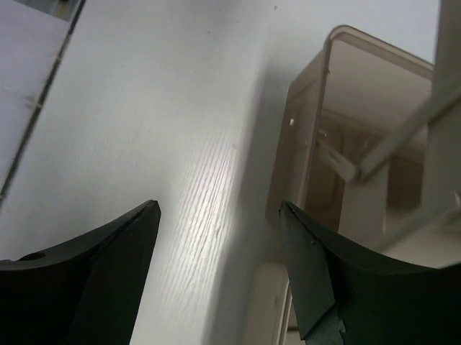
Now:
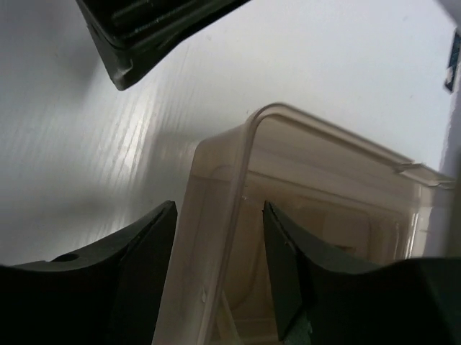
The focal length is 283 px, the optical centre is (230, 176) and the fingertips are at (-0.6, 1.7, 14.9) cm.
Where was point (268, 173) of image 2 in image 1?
[342, 114]
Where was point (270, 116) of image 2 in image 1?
[338, 36]
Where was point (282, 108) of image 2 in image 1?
[345, 28]
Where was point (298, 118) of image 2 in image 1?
[357, 34]
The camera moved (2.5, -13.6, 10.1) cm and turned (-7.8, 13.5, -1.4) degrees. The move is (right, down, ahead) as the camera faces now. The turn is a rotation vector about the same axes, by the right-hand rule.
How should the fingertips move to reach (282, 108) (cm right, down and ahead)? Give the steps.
Match in image 1: (345, 28)
Lens distortion: small
Without the rotation = (345, 28) rotated by (7.8, -13.5, 1.4) degrees = (283, -10)
Shift in y = -10 - 108 = -118 px
Pixels from centre = -10 - 176 = -186 px
Depth = (focal length * move down - pixels from centre * move ahead) / shift = (283 * (-13.6) - (-186) * 10.1) / (-118) = (-3848.8 - (-1878.6)) / (-118) = -1970.2 / (-118) = 16.7 cm
Right of the camera = (x - centre x) * depth / focal length = (282 - 230) * 16.7 / 283 = 3.1 cm
Down from the camera = (y - centre y) * depth / focal length = (108 - 176) * 16.7 / 283 = -4.0 cm
Offset = (right, down, depth) - fingertips = (3.1, -4.0, 16.7) - (-0.6, 1.7, 14.9) = (3.7, -5.7, 1.8) cm
Would closing now pinch that exact spot? no
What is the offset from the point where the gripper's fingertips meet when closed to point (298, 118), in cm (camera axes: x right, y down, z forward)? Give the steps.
Match in image 1: (357, 34)
Lens distortion: small
Without the rotation = (357, 34) rotated by (7.8, -13.5, 1.4) degrees = (294, -2)
Shift in y = -2 - 118 = -120 px
Pixels from centre = -2 - 176 = -178 px
Depth = (focal length * move down - pixels from centre * move ahead) / shift = (283 * (-13.6) - (-178) * 10.1) / (-120) = (-3848.8 - (-1797.8)) / (-120) = -2051 / (-120) = 17.1 cm
Right of the camera = (x - centre x) * depth / focal length = (298 - 230) * 17.1 / 283 = 4.1 cm
Down from the camera = (y - centre y) * depth / focal length = (118 - 176) * 17.1 / 283 = -3.5 cm
Offset = (right, down, depth) - fingertips = (4.1, -3.5, 17.1) - (-0.6, 1.7, 14.9) = (4.7, -5.2, 2.2) cm
Would closing now pinch that exact spot? no
